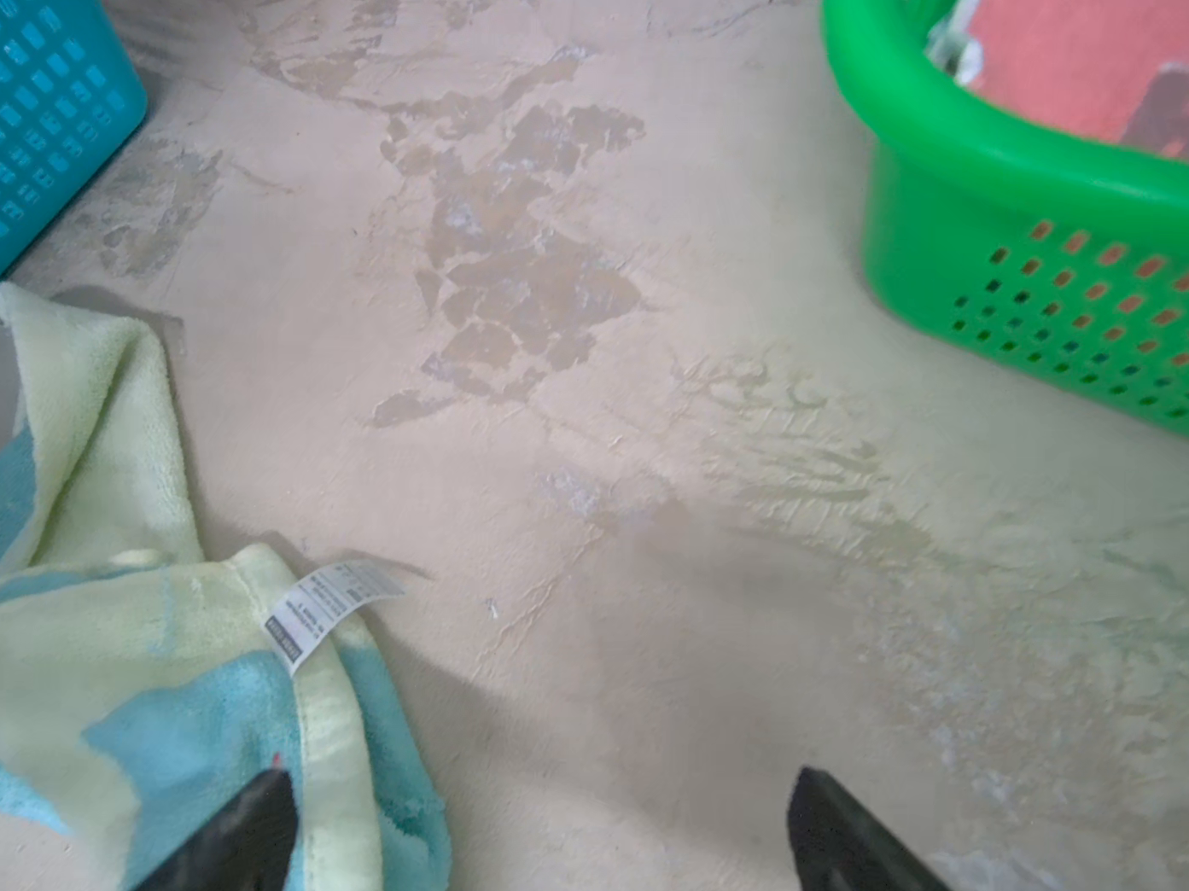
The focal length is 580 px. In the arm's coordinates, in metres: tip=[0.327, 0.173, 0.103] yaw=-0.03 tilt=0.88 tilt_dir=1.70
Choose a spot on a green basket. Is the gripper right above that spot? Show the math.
Green basket: at (1158, 283)
Going straight down, the gripper lands at: (593, 781)
Offset right in the image ≈ 0.137 m
Offset up in the image ≈ 0.098 m
Image right, in the arm's axes = (cos(yaw), sin(yaw)) = (cos(-0.03), sin(-0.03)) = (1.000, -0.030)
Image up, in the arm's axes = (-sin(yaw), cos(yaw)) = (0.030, 1.000)
Move = offset right × image right + offset up × image up = 0.137 × (1.000, -0.030) + 0.098 × (0.030, 1.000) = (0.140, 0.094) m
Goal = tip + move = (0.327, 0.173) + (0.140, 0.094) = (0.467, 0.267) m
Length of the move = √(0.140² + 0.094²) = 0.169 m
Lined up (within 0.02 m)? 0.169 ≥ 0.02, so no
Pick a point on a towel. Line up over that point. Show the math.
Towel: at (83, 695)
Going straight down, the gripper lands at: (593, 781)
Offset right in the image ≈ -0.138 m
Offset up in the image ≈ 0.022 m
Image right, in the arm's axes = (cos(yaw), sin(yaw)) = (cos(-0.03), sin(-0.03)) = (1.000, -0.030)
Image up, in the arm's axes = (-sin(yaw), cos(yaw)) = (0.030, 1.000)
Move = offset right × image right + offset up × image up = -0.138 × (1.000, -0.030) + 0.022 × (0.030, 1.000) = (-0.137, 0.026) m
Goal = tip + move = (0.327, 0.173) + (-0.137, 0.026) = (0.190, 0.199) m
Length of the move = √((-0.137)² + 0.026²) = 0.139 m
Lined up before moving (within 0.02 m)? 0.139 ≥ 0.02, so no
